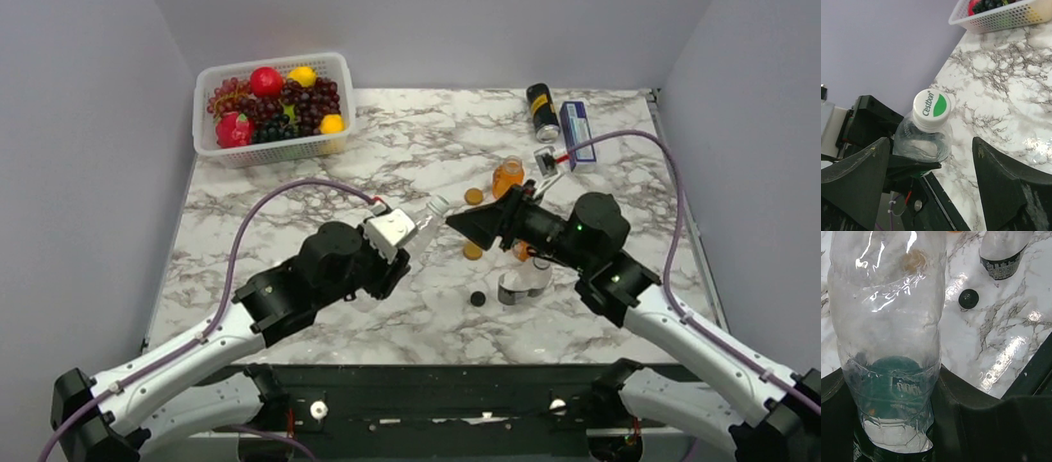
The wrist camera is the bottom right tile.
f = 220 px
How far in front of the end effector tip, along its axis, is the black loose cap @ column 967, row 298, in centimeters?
approximately 17.3 centimeters

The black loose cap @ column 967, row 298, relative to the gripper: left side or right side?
right

